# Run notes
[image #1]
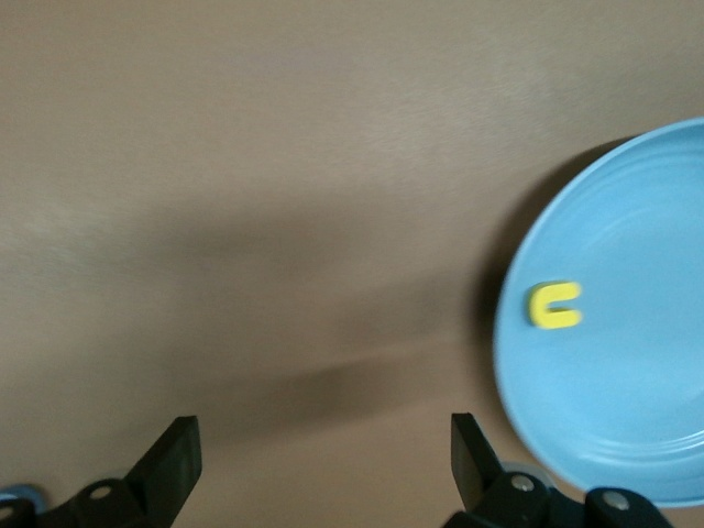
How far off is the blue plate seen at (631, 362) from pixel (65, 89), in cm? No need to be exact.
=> I'd say 32 centimetres.
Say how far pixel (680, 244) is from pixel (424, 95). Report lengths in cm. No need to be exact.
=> About 15 centimetres, straight-line.
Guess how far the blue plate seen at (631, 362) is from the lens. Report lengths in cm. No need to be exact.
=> Somewhere near 23 centimetres.
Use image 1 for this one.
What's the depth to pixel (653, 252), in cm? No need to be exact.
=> The depth is 22 centimetres.
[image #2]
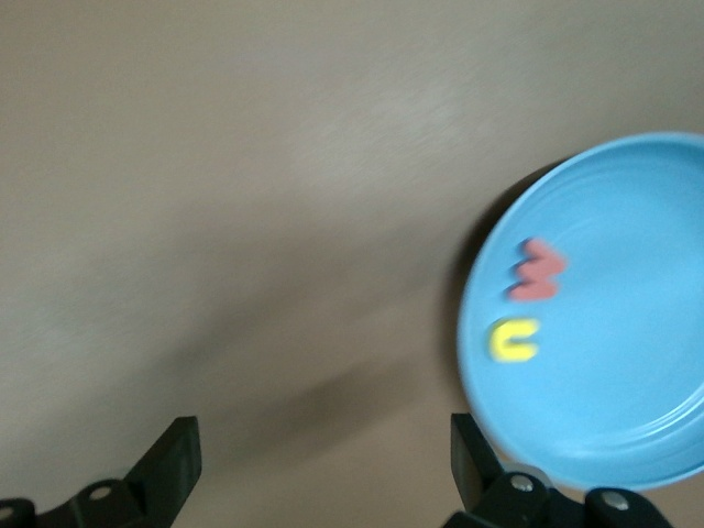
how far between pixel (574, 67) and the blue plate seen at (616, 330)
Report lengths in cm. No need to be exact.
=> Estimated: 15 centimetres.
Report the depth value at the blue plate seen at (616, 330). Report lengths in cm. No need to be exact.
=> 25 centimetres, roughly.
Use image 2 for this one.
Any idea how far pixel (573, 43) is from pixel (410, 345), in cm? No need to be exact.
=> Straight line: 19 centimetres.
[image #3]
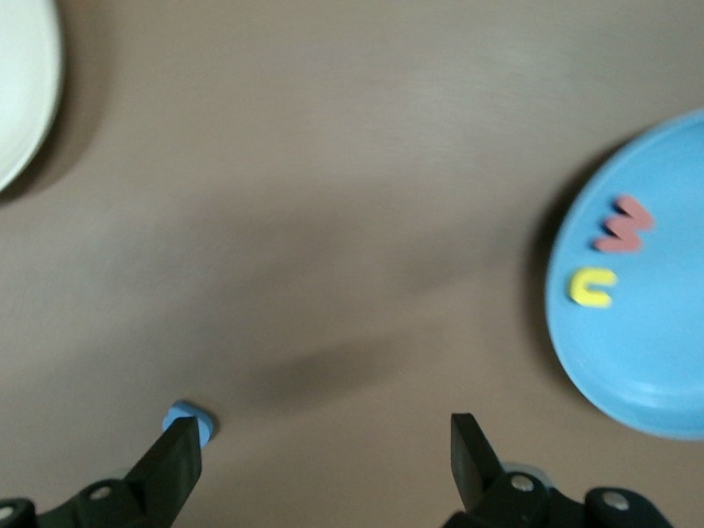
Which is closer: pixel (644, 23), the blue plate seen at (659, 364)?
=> The nearer one is pixel (644, 23).
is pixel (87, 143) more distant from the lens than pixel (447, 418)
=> no
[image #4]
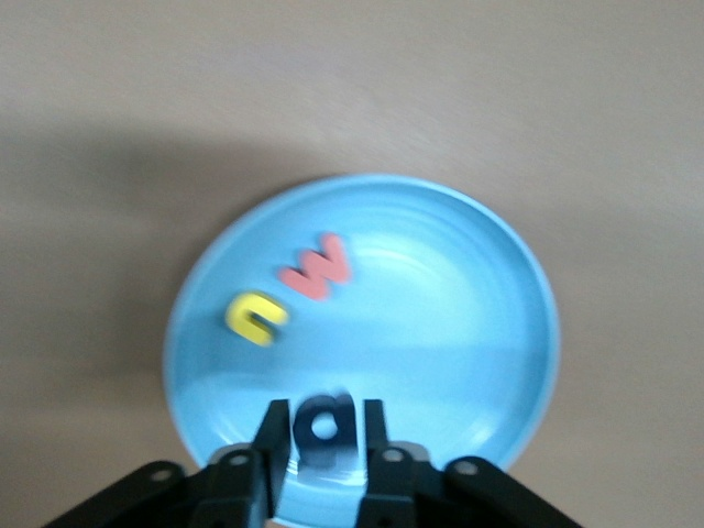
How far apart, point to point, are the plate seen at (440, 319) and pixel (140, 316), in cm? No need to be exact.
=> I get 16 centimetres.
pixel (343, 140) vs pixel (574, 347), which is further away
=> Pixel (574, 347), it's more distant.
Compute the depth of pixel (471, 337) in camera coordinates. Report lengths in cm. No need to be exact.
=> 24 centimetres, roughly.
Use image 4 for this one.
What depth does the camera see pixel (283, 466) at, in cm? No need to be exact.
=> Pixel (283, 466) sits about 14 centimetres away.
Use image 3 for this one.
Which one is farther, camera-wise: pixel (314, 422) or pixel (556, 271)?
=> Pixel (314, 422), I'd say.
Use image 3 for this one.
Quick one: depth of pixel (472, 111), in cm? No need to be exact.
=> About 25 centimetres.
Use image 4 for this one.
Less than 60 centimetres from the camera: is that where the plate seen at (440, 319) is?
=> yes
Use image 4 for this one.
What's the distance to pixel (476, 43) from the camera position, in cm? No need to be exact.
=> 20 centimetres from the camera.
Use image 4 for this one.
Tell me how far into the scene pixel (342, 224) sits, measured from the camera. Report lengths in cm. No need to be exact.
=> 21 centimetres, roughly.
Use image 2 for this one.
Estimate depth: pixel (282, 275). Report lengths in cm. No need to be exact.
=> Pixel (282, 275) sits about 23 centimetres away.
